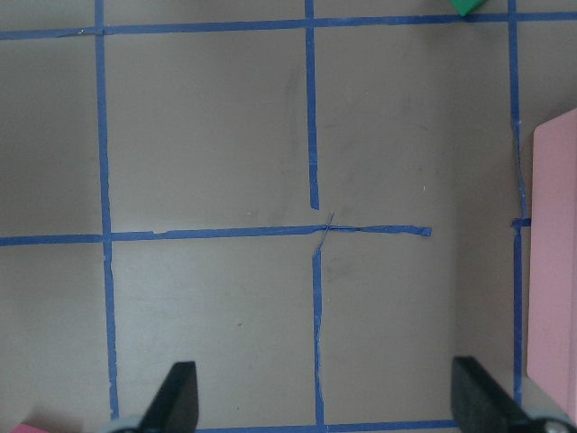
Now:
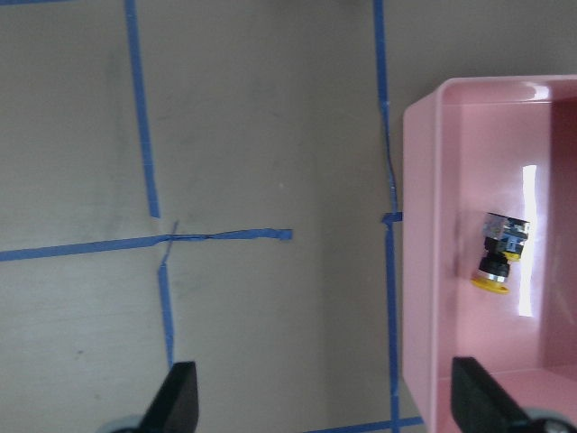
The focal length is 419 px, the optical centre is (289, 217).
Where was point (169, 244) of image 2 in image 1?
[325, 233]
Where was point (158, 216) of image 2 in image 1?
[317, 208]
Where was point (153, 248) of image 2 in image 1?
[311, 236]
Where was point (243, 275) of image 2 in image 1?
[386, 265]
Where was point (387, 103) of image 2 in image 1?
[519, 122]
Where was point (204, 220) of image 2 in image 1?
[356, 214]
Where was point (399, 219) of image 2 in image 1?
[528, 225]
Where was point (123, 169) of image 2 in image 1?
[293, 167]
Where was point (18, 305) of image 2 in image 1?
[193, 278]
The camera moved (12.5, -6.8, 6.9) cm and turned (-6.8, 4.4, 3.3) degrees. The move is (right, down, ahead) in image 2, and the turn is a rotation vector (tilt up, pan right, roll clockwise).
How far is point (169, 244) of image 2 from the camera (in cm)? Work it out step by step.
Match in image 1: (325, 233)
Lens distortion: small
Corrected for the turn = (325, 233) rotated by (6.8, -4.4, -3.3) degrees = (292, 182)
Parallax in x = 292 - 169 = 123 px
Pixels from centre = 292 - 289 = 3 px
Depth = (focal length · move right - pixels from centre · move ahead) / parallax = (419 · 12.5 - 3 · 6.9) / 123 = (5237.5 - 20.7) / 123 = 5216.8 / 123 = 42.4 cm
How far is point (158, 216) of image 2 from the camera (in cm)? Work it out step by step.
Match in image 1: (317, 208)
Lens distortion: small
Corrected for the turn = (317, 208) rotated by (6.8, -4.4, -3.3) degrees = (283, 157)
Parallax in x = 283 - 158 = 125 px
Pixels from centre = 283 - 289 = -6 px
Depth = (focal length · move right - pixels from centre · move ahead) / parallax = (419 · 12.5 - (-6) · 6.9) / 125 = (5237.5 - (-41.4)) / 125 = 5278.9 / 125 = 42.2 cm
